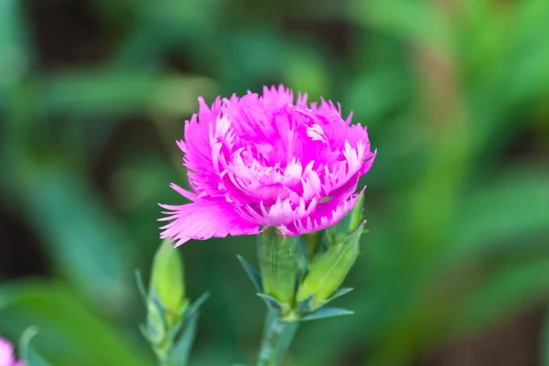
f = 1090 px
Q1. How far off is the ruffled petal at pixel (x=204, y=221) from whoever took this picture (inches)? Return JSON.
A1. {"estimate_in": 7.7}

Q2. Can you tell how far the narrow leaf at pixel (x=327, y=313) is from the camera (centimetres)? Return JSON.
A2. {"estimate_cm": 21.4}

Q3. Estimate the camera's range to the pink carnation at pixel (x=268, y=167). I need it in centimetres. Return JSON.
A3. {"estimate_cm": 19.8}

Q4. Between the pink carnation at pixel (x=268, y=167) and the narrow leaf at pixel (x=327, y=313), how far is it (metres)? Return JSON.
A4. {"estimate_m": 0.035}

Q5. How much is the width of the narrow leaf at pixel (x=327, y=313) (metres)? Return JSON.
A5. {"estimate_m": 0.002}

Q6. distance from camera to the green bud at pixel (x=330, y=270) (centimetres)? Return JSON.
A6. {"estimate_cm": 21.1}

